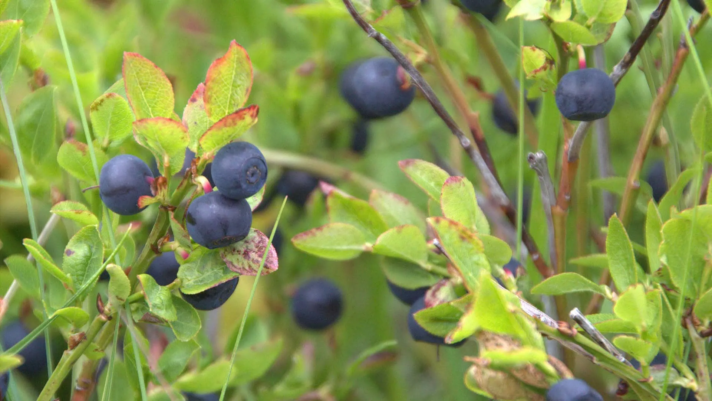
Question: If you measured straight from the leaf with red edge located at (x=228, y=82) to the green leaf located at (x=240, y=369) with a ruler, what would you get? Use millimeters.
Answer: ~56 millimeters.

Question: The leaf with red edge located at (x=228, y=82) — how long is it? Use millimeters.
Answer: ~10 millimeters.

